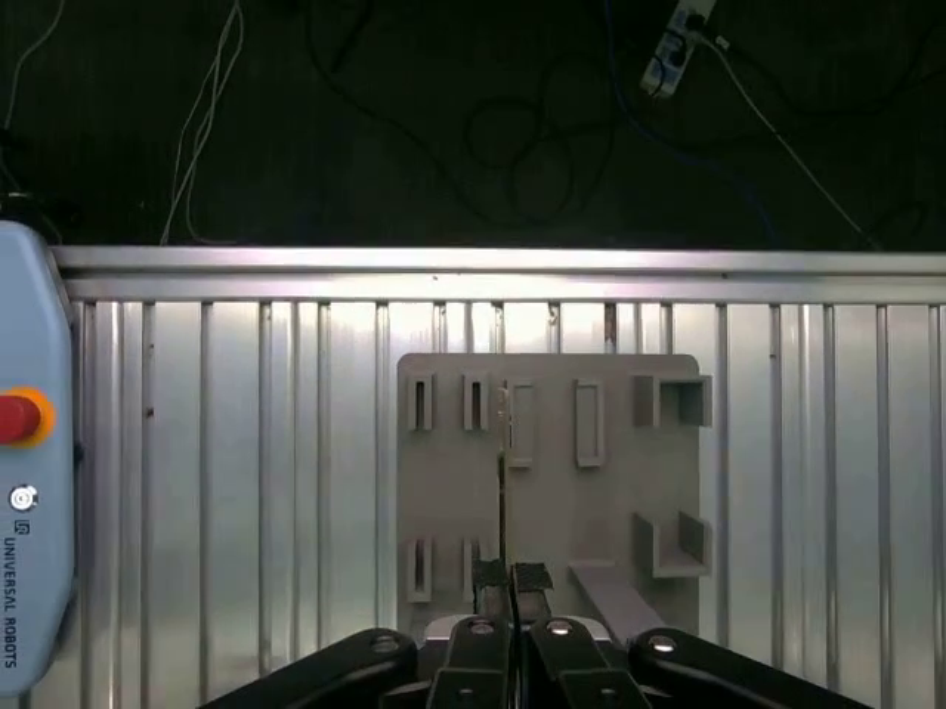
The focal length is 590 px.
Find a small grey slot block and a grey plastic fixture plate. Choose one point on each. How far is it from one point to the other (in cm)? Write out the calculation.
Small grey slot block: pixel (665, 554), depth ≈ 38.2 cm
Grey plastic fixture plate: pixel (602, 432), depth ≈ 38.9 cm
Offset in the image plane ≈ 9.0 cm
Depth offset = 38.9 - 38.2 = 0.7 cm
Straight-line distance = √(offset in the image plane² + depth offset²) = √(9.0² + 0.7²) = 9.0 cm
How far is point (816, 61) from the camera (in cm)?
127.4
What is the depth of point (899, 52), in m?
1.285
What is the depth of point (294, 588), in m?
0.398
